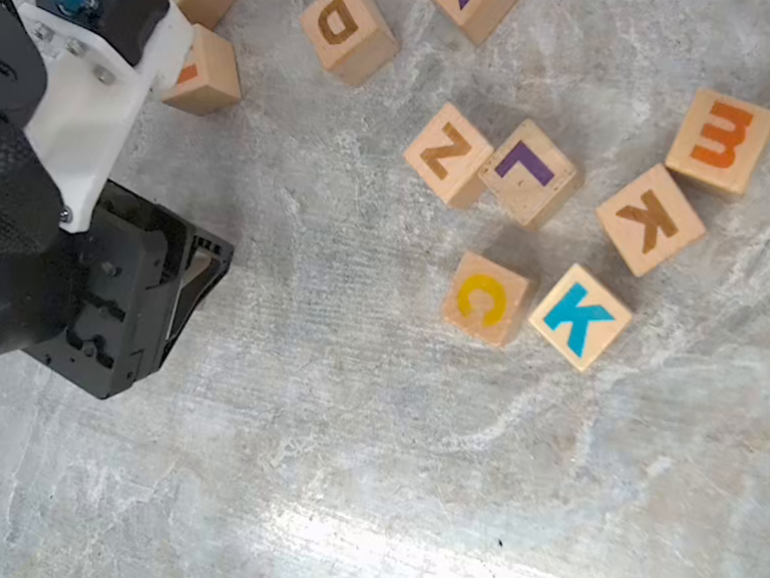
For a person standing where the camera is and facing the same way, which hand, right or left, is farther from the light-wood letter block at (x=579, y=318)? left
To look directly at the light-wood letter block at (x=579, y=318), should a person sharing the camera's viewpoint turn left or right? right
